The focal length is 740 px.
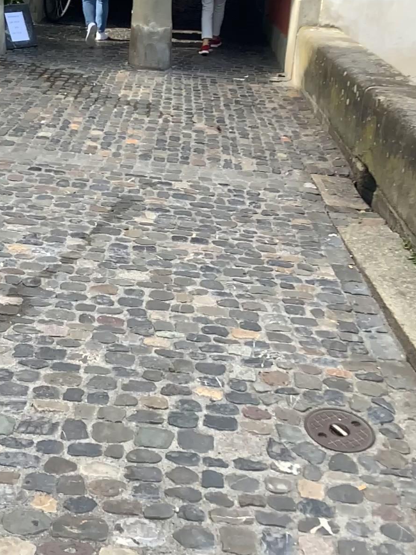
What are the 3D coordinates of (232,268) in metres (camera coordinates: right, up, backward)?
(0.11, 0.05, -3.54)

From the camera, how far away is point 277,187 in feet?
15.4

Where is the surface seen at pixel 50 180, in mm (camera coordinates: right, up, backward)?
(-930, 571, -4316)

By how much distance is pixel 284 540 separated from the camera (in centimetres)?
202

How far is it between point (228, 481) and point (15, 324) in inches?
43.0

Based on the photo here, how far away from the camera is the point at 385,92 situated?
192 inches

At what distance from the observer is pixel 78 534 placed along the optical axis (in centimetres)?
195

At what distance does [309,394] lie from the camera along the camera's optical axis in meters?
2.67

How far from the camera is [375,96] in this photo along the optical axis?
4.86 meters

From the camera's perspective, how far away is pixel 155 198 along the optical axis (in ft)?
14.0

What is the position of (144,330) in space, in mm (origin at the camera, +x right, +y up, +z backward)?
(-248, -208, -2912)

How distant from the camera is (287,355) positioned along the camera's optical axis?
9.48ft

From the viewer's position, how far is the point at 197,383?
104 inches

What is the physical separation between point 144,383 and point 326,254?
5.14ft

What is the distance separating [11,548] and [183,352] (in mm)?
1083
